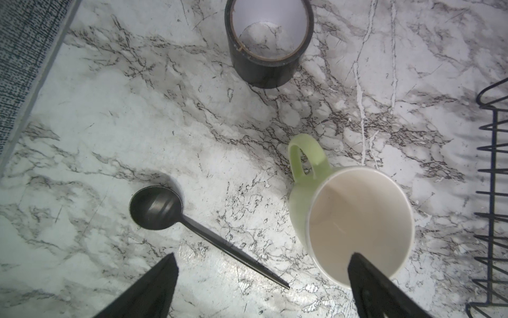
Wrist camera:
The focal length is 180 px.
**If you reflected this image in a mirror held along its side edge, would the reflection show the black tape roll at (268, 41) to the left or right of the black spoon at (157, 207)?**
left

**To bring the black spoon at (157, 207) within the gripper's grasp, should the gripper travel toward the camera image's right side?**
no

